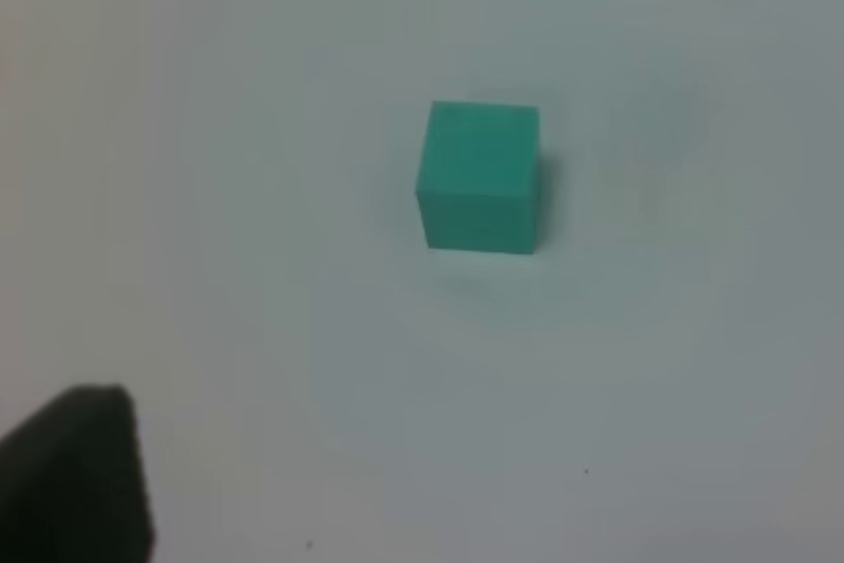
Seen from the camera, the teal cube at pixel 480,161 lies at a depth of 0.34 meters.
